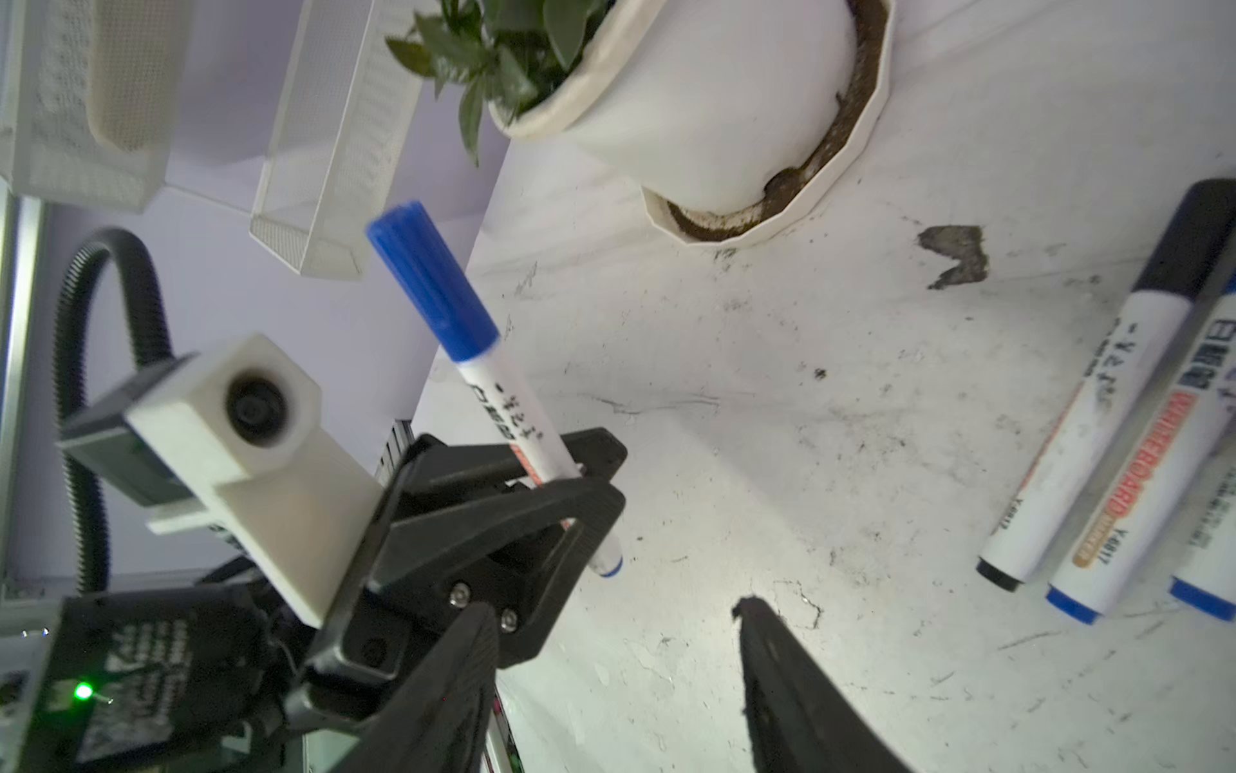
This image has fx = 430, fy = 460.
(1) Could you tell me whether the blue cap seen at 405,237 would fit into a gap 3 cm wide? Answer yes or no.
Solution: Yes
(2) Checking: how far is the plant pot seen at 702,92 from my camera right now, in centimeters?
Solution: 17.5 cm
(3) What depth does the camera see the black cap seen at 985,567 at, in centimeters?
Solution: 15.8 cm
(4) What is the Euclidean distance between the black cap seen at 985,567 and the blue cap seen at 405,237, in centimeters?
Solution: 21.3 cm
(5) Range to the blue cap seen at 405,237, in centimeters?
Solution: 9.3 cm
